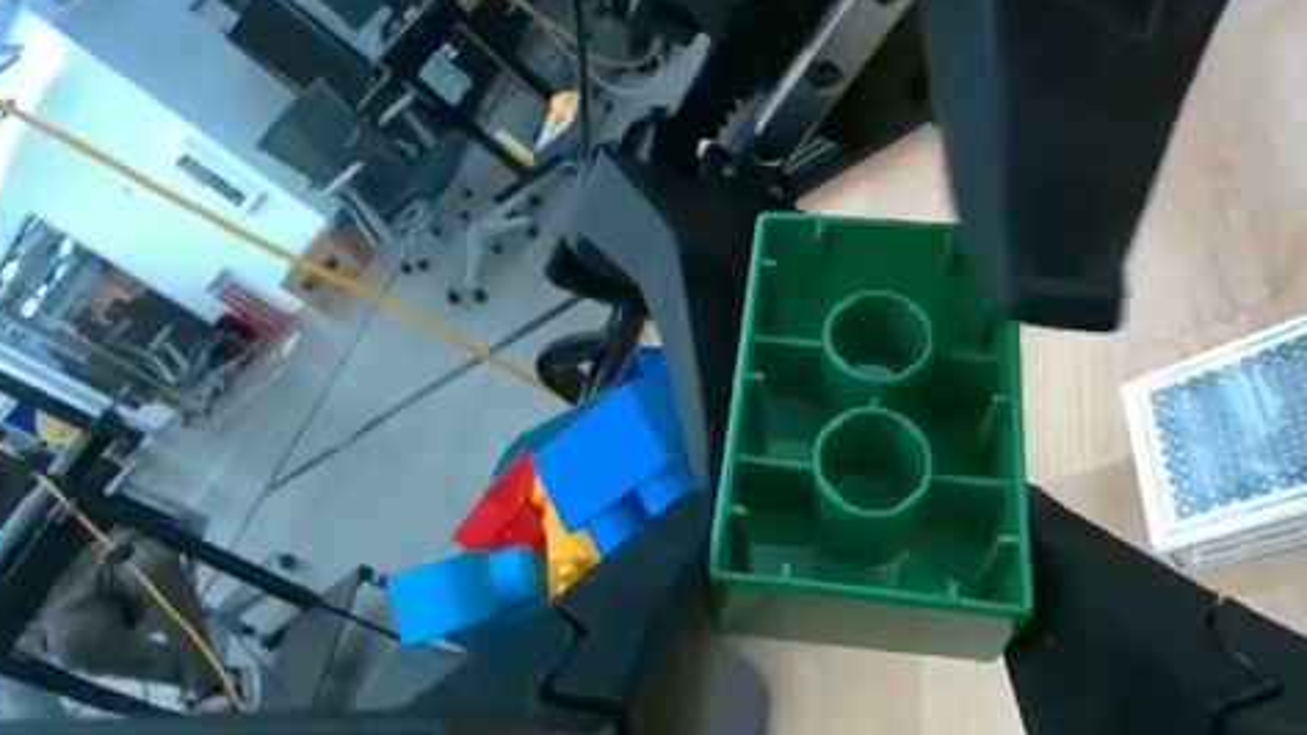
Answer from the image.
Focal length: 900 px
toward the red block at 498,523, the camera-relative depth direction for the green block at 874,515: farther
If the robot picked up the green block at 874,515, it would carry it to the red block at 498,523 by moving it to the left in the frame.
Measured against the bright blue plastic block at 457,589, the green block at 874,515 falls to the right in the image.
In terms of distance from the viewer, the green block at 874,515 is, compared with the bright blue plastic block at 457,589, closer.
